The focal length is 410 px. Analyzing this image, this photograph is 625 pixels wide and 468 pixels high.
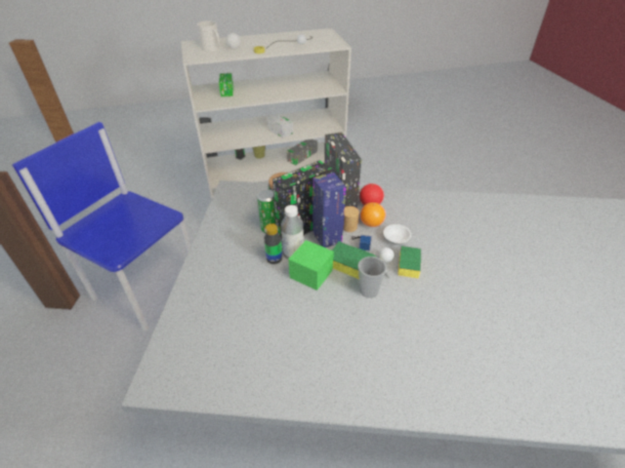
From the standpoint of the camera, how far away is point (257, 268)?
1.149 metres

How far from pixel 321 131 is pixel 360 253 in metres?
1.242

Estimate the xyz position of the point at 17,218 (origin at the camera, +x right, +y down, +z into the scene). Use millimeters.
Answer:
(-1257, -64, 1761)

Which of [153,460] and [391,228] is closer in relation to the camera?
[391,228]

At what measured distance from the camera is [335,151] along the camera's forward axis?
3.962ft

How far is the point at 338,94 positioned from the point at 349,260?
1.212 metres

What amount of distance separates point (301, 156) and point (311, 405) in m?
1.707

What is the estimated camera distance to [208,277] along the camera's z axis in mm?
1125

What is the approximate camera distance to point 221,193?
1.409 metres

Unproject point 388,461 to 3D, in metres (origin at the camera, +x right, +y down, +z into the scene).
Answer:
(0.295, 0.888, 1.611)

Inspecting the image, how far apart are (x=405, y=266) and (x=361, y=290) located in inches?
5.58

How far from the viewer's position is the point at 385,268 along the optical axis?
40.12 inches

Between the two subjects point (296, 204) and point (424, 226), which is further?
point (424, 226)

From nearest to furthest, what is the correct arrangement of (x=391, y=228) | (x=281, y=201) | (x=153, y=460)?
(x=281, y=201), (x=391, y=228), (x=153, y=460)

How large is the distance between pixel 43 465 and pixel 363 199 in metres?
1.600

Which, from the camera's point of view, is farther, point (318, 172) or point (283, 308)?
point (318, 172)

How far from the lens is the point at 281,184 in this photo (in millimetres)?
1097

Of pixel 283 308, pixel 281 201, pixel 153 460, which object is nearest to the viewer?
pixel 283 308

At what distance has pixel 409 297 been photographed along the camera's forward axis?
3.511 ft

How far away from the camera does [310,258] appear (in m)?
1.070

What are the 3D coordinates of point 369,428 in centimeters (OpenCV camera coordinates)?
(11.5, 39.2, 83.2)

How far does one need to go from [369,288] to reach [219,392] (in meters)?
0.425

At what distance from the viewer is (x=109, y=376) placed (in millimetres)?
1881
